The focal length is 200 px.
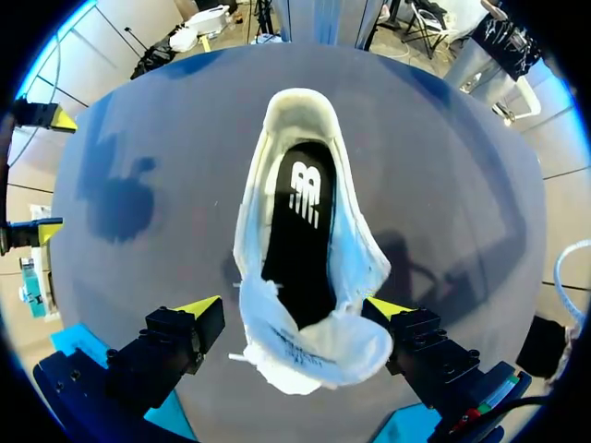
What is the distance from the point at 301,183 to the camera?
17.3 centimetres

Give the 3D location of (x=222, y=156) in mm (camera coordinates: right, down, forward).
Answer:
(-90, -88, 224)

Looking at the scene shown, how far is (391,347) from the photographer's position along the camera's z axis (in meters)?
0.064

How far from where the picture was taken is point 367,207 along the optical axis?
0.214 metres

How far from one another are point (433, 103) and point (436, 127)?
0.181 ft

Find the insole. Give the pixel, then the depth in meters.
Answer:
(300,232), 0.170 meters

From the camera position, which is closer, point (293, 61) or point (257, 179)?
point (257, 179)

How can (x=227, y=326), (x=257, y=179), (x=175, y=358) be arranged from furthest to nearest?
(x=227, y=326) → (x=257, y=179) → (x=175, y=358)

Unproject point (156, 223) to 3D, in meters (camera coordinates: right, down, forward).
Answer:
(-0.191, -0.003, 0.224)

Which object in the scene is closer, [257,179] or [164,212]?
[257,179]

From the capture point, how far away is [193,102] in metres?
0.231

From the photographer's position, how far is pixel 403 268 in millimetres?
209

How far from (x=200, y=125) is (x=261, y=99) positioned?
0.307ft

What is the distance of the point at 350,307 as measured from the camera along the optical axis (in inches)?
4.85

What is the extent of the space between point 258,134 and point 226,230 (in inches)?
4.92

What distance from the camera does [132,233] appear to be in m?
0.225

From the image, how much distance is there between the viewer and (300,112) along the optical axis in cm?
11.2

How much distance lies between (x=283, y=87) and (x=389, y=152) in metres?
0.172
